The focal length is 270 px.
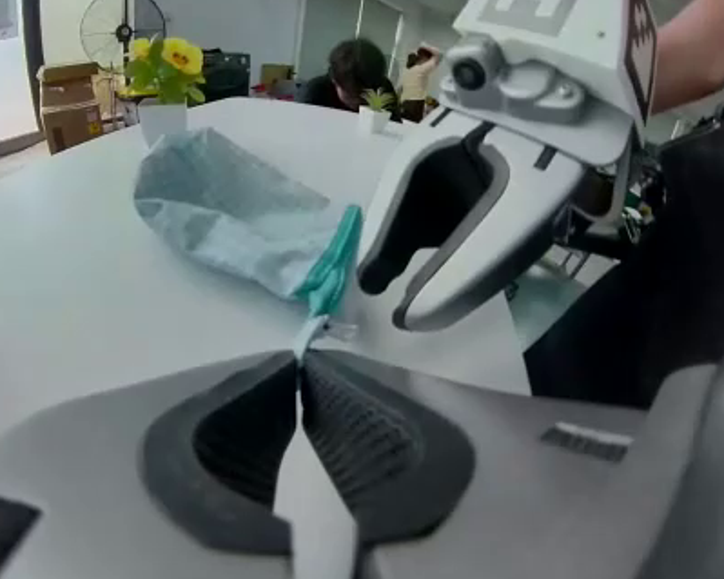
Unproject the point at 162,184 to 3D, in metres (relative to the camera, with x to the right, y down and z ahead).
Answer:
(-0.142, -0.070, 0.151)

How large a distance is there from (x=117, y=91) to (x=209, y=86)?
85.9 centimetres

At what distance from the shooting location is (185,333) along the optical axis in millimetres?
138

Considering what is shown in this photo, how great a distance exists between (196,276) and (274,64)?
3.911 m

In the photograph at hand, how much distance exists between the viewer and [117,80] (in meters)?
1.317

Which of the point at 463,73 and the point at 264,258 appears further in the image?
the point at 264,258

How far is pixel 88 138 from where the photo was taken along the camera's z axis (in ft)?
4.070

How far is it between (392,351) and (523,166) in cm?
12.2

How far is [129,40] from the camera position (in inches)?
45.73

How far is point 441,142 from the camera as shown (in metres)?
0.134

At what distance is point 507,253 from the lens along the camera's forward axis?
10.3 cm

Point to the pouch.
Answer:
(233,211)

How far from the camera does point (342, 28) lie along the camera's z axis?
3.132 meters

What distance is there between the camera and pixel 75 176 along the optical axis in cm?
18.9

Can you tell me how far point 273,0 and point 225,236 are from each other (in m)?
3.957

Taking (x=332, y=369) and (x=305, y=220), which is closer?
(x=332, y=369)

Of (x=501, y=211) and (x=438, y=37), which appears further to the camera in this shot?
(x=438, y=37)

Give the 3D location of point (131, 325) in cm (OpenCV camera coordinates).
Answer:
(-13.1, 2.9, 12.7)
